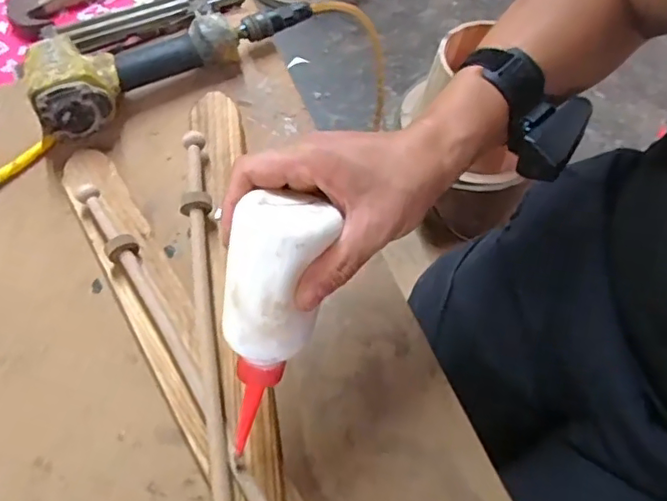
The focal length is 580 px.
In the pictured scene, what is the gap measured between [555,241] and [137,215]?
1.208 feet

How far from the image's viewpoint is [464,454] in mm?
427

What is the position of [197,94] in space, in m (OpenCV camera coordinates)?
(-0.133, -0.156, 0.584)

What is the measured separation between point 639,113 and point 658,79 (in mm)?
92

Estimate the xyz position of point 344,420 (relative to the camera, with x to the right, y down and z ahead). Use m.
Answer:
(0.010, 0.125, 0.450)

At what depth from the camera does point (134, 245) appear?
0.503 m

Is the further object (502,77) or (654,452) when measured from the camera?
(654,452)

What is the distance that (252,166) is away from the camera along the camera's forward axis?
35.2 cm

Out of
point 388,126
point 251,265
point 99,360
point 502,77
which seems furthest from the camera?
point 388,126

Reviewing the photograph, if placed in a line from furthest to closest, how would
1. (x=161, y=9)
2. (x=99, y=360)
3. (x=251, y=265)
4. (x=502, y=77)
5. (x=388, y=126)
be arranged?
(x=388, y=126)
(x=161, y=9)
(x=99, y=360)
(x=502, y=77)
(x=251, y=265)

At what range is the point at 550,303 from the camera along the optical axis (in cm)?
48.4

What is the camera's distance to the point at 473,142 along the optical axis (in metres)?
0.365

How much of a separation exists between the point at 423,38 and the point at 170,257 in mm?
1039

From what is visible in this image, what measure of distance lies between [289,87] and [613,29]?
1.056 feet

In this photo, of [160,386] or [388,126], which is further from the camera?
[388,126]

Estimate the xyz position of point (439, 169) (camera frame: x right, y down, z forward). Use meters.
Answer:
(0.067, -0.051, 0.358)

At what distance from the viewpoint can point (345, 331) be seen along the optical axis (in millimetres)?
478

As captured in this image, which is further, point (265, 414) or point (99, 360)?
point (99, 360)

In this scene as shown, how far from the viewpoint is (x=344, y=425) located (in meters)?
0.449

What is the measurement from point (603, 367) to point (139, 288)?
0.379 m

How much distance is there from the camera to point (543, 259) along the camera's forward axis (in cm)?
49.4

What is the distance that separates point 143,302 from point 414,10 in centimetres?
117.2

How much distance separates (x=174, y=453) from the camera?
45.7cm
